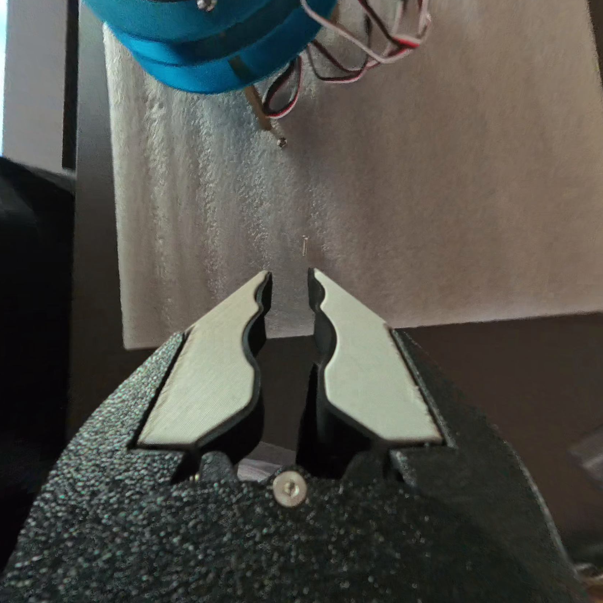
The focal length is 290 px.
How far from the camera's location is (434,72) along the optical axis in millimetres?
163

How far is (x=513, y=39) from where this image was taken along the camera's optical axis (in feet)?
0.513

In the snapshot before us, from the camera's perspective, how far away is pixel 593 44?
15.0cm

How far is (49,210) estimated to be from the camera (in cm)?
21.8

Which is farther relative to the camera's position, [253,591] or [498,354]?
[498,354]

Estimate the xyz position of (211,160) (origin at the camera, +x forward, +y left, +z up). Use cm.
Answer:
(18.5, 5.8, 9.0)

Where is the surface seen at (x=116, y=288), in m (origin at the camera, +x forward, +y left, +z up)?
(0.196, 0.128, 0.009)

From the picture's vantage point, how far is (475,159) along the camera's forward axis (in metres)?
0.157

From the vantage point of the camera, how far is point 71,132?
1.488 m

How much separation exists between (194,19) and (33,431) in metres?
0.254

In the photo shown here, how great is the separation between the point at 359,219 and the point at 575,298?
0.113 metres

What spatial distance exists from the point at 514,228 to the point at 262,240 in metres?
0.135

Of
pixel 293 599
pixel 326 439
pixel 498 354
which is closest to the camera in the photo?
pixel 293 599

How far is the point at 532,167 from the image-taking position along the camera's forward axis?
15.3 cm

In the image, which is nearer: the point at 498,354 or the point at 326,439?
the point at 326,439

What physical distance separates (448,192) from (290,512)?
166mm

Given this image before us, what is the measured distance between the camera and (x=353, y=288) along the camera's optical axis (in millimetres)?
167

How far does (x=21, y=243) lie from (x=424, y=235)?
0.263 m

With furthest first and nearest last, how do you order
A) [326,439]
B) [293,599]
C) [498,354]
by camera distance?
[498,354] > [326,439] > [293,599]

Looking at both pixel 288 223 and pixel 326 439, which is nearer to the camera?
pixel 326 439

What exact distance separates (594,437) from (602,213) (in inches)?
4.26

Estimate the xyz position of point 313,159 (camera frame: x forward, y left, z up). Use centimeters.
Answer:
(17.3, -0.6, 8.4)

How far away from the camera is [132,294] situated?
0.193m
